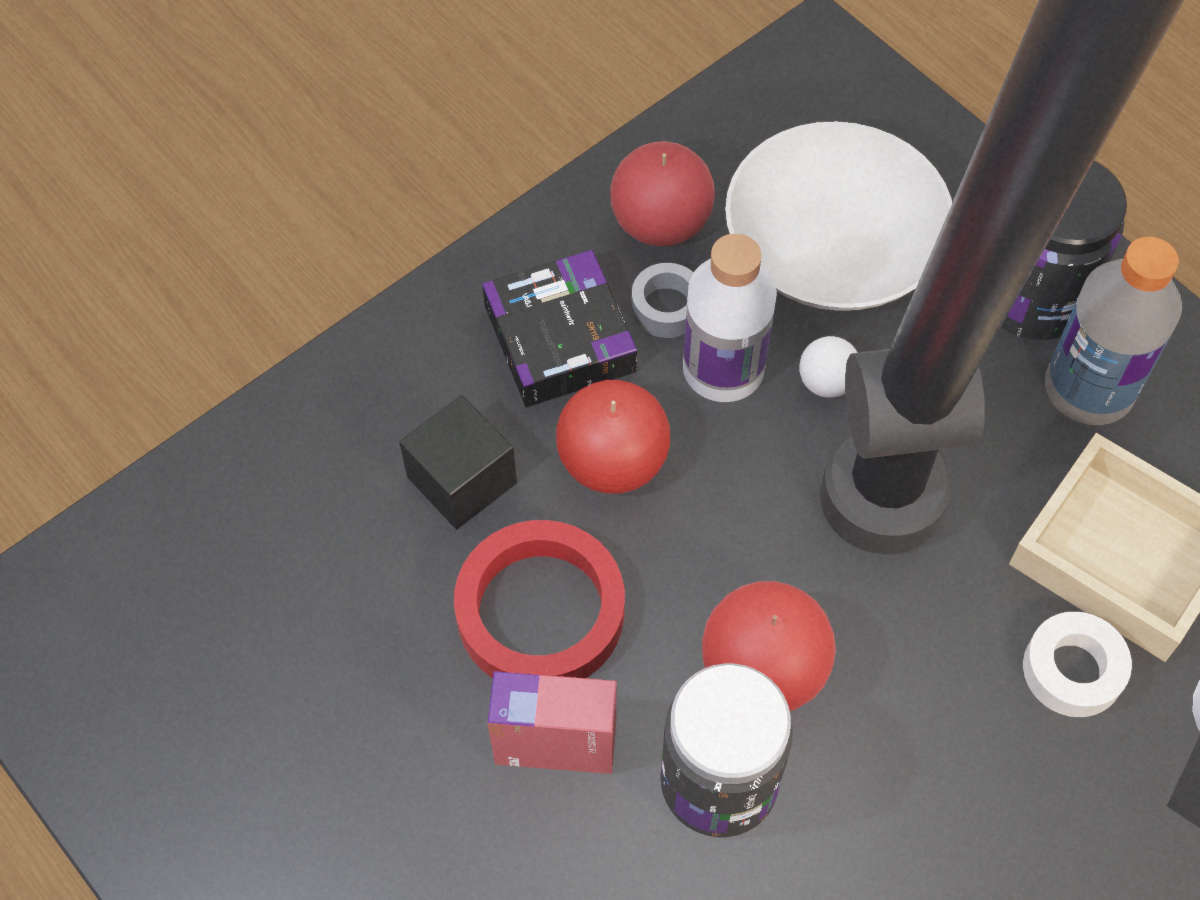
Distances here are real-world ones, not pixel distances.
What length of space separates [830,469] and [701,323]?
12.1cm

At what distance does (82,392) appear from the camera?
191.9 centimetres

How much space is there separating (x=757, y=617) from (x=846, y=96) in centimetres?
45.3

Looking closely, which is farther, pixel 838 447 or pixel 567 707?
pixel 838 447

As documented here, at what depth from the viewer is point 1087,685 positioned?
3.337ft

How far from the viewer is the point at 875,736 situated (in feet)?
3.355

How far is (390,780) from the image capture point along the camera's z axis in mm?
1011

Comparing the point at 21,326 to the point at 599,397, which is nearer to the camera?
the point at 599,397

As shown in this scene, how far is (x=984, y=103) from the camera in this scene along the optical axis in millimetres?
2108

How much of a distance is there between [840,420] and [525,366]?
209 mm

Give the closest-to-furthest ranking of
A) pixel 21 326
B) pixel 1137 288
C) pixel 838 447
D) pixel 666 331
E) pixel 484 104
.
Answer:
pixel 1137 288
pixel 838 447
pixel 666 331
pixel 21 326
pixel 484 104

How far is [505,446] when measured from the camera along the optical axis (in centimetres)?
106.0

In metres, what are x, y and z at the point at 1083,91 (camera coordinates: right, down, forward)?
(0.179, -0.133, 0.637)

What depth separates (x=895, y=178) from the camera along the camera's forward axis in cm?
119.2

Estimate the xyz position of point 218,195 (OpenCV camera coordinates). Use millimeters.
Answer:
(-454, -303, 2047)

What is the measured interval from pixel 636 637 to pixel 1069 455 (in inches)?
12.11

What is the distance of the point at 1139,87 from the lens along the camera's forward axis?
83.40 inches
